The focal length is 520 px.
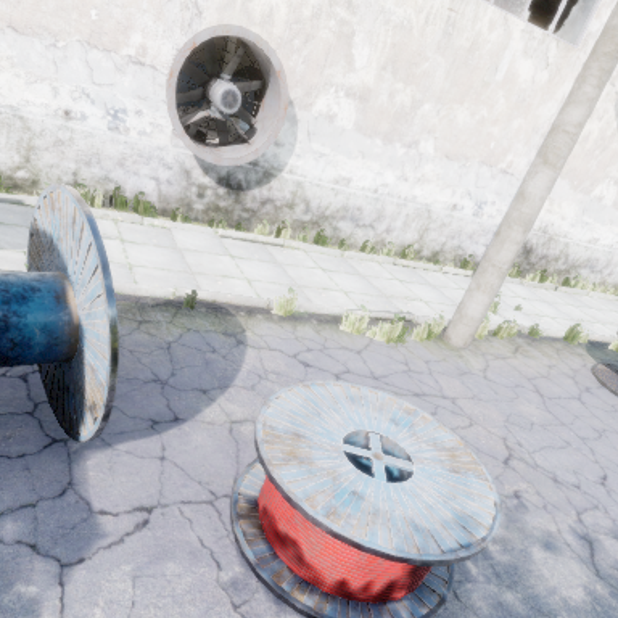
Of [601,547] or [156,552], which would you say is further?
[601,547]

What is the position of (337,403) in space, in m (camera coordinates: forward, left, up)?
(4.66, -0.25, -0.89)

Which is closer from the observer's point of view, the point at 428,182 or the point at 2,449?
the point at 2,449

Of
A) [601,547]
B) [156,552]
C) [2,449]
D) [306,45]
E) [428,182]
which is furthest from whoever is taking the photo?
[428,182]

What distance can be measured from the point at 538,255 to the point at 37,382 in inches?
570

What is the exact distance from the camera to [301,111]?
11003 millimetres

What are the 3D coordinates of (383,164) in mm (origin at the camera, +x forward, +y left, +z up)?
(12320, -1653, 3127)

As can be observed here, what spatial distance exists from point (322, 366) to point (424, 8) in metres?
7.90

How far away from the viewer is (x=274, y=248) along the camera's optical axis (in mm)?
11169

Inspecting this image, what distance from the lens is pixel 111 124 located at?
381 inches

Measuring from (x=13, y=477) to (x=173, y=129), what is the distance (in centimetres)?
782

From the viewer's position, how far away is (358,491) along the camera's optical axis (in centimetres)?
364

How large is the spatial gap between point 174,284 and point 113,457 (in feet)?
13.3

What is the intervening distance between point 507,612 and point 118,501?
11.2ft

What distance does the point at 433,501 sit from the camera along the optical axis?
381 cm

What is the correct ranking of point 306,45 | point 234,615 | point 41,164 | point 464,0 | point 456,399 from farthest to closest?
point 464,0
point 306,45
point 41,164
point 456,399
point 234,615

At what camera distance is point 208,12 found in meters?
9.57

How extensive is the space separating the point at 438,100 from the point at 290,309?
6.67 meters

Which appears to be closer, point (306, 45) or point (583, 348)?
point (306, 45)

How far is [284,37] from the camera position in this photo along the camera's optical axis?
1025 centimetres

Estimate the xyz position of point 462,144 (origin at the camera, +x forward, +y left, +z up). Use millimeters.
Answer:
(12914, -3554, 3717)

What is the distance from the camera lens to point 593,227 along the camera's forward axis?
1614cm

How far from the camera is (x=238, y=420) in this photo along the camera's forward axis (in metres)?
5.41
